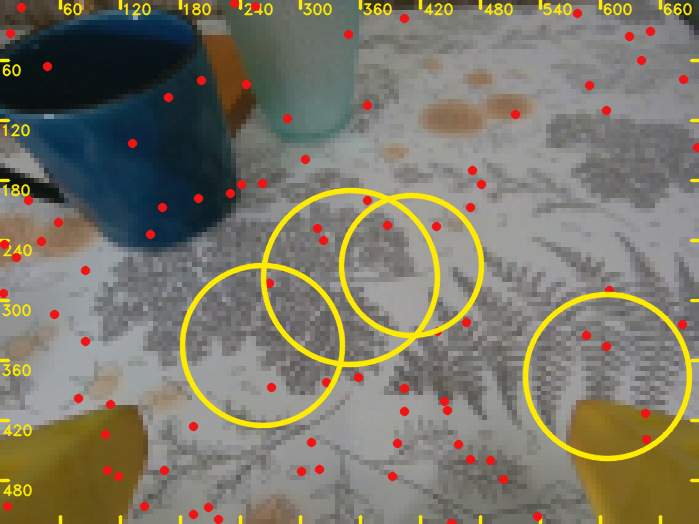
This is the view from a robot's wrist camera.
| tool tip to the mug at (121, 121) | 14.2 cm |
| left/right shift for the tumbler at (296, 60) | 2.9 cm left |
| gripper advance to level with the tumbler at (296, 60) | 17.6 cm |
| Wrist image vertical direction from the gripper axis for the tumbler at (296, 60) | up |
